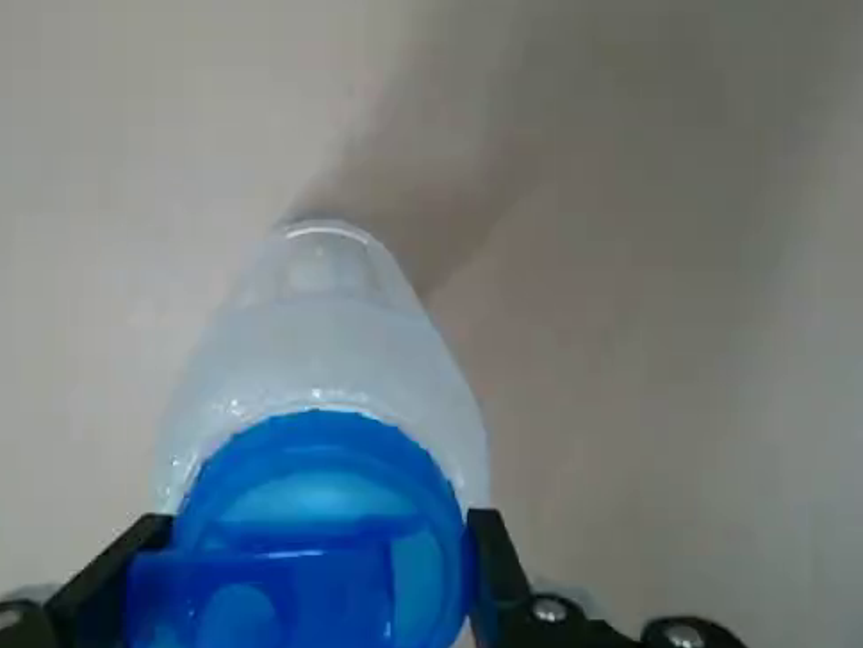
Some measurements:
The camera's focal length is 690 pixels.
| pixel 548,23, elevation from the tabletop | 0.0 cm |
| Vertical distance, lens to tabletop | 39.0 cm |
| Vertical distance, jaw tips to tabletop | 24.7 cm |
